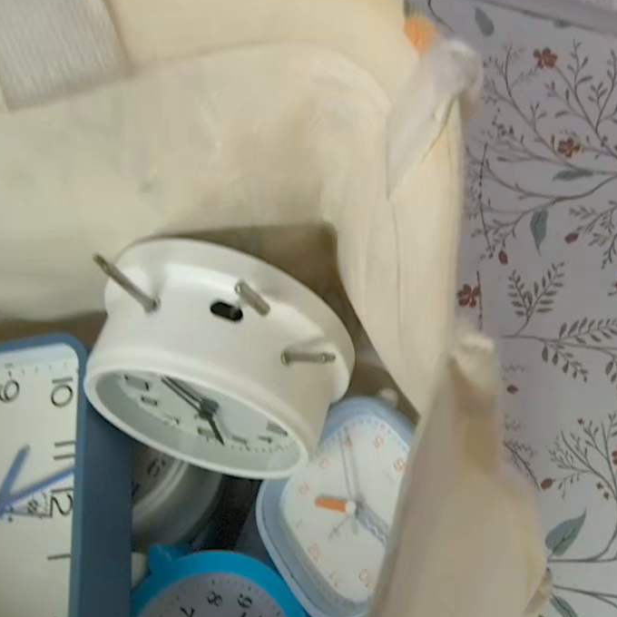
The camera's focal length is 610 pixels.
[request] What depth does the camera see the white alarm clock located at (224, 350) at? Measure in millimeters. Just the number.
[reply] 233
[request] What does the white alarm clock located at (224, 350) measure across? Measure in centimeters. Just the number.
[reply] 9.7
